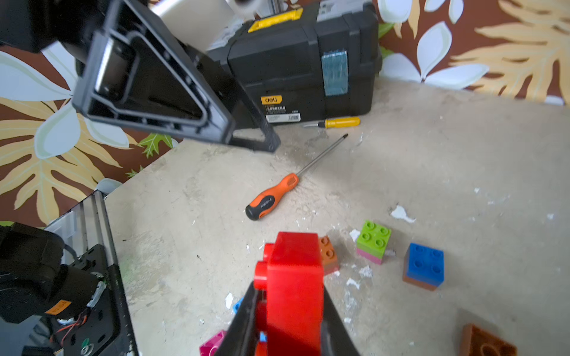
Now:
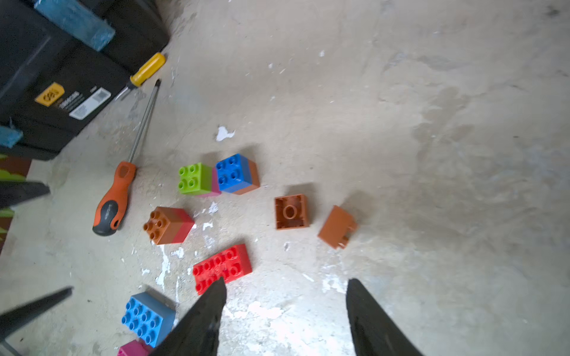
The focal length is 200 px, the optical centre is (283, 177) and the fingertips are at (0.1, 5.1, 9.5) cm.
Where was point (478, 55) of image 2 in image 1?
out of view
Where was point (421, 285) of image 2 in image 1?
out of view
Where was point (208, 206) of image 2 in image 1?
[360, 265]
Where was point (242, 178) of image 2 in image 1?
[441, 278]
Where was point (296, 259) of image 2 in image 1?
out of view
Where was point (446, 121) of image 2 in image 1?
out of view
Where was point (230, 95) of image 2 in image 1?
[419, 187]
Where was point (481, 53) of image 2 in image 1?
out of view
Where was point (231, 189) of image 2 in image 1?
[411, 274]
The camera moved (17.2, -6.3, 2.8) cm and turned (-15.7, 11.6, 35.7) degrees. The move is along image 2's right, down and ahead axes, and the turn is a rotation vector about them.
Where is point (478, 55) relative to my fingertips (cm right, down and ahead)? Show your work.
Same point in image 1: out of view, so can't triangulate
Depth ~ 19.2 cm
Right of the camera ~ 18.7 cm
Down from the camera ~ -11.0 cm
Offset = (right, down, depth) - fingertips = (18.7, -11.0, 19.2) - (0.1, 5.1, 9.5) = (18.6, -16.1, 9.7) cm
Would closing now pinch that exact spot? no
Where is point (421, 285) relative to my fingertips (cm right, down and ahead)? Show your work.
Same point in image 1: out of view, so can't triangulate
Depth ~ 17.2 cm
Right of the camera ~ 11.8 cm
Down from the camera ~ 8.7 cm
Offset = (right, down, depth) - fingertips = (11.8, 8.7, 17.2) - (0.1, 5.1, 9.5) = (11.7, 3.6, 7.7) cm
Would closing now pinch that exact spot? no
